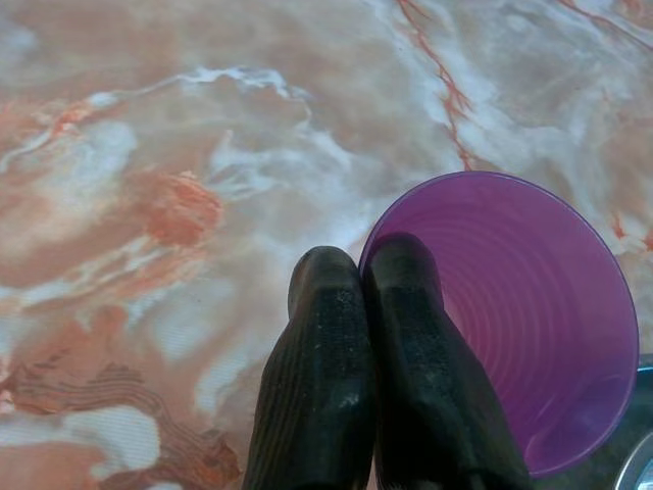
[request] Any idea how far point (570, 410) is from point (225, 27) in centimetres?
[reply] approx. 28 cm
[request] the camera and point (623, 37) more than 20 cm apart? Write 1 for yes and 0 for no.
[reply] 1
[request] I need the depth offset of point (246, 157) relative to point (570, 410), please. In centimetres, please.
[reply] approx. 12 cm
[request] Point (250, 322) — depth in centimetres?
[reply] approx. 18 cm
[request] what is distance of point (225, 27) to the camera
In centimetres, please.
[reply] approx. 27 cm
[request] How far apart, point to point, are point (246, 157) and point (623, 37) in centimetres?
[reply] approx. 39 cm
